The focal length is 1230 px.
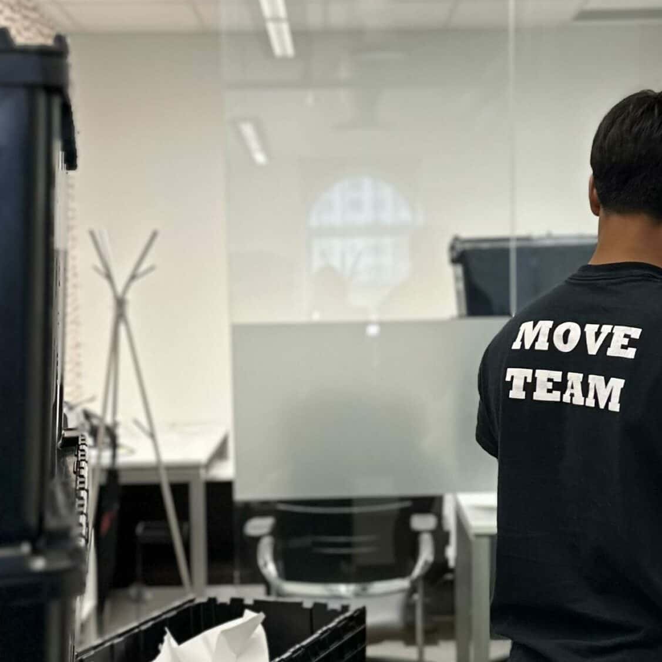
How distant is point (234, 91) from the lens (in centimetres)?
354

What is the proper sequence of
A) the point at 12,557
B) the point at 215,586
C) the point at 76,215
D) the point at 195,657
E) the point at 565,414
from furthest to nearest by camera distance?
the point at 76,215
the point at 215,586
the point at 195,657
the point at 565,414
the point at 12,557

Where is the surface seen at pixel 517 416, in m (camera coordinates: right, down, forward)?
(0.25, 0.12, 1.65)

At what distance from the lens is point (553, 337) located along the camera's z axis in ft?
5.31

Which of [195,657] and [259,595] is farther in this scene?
[259,595]

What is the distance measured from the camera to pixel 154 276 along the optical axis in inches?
288

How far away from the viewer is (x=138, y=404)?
738cm

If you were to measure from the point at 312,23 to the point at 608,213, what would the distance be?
2.08 metres

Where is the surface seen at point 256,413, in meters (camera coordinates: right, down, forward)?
(-0.22, 0.24, 3.60)

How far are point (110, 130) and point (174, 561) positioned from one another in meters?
2.63

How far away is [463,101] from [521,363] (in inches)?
80.5

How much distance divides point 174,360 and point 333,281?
154 inches

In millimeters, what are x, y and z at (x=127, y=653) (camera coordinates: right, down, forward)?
(-432, 687, 2610)

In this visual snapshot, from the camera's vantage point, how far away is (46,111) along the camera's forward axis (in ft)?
2.70

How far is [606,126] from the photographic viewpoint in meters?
1.64

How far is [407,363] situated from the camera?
361 cm

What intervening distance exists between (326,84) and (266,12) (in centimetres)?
26

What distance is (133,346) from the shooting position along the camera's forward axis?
6.41m

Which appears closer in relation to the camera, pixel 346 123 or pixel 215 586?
pixel 346 123

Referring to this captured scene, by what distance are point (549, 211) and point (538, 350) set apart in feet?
6.67

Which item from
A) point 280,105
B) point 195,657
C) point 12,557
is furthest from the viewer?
point 280,105

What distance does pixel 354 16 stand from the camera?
3.54 m

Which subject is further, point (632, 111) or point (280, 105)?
point (280, 105)
